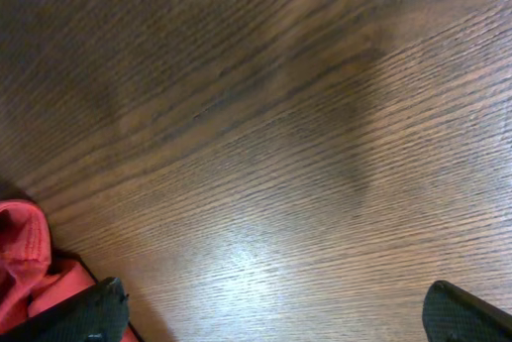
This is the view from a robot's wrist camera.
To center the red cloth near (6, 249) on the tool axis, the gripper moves 17 cm to the left and 5 cm down.
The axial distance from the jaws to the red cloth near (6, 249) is 9 cm.
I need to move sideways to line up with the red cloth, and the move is 17 cm to the left.
